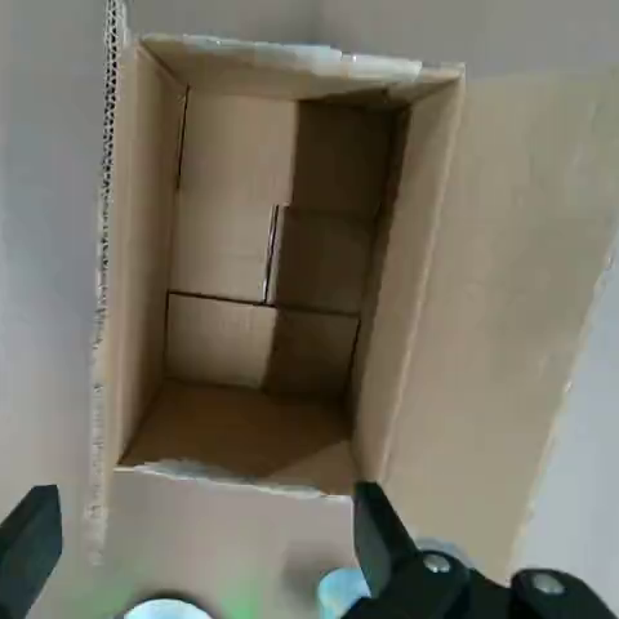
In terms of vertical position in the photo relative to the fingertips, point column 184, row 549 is further down.
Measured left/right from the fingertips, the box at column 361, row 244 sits 14.4 cm right.
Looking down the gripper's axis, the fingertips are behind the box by 41.5 cm.
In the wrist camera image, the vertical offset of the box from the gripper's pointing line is 8.3 cm up.
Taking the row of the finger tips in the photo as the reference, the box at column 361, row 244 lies above it.
